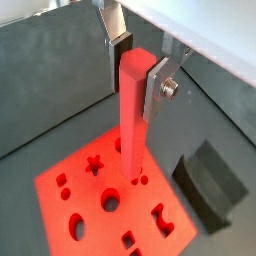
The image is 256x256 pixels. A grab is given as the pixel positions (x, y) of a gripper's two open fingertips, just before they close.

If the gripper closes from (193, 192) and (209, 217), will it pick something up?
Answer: No

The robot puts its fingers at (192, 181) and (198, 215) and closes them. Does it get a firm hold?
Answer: No

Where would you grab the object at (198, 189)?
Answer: [[187, 209], [202, 187]]

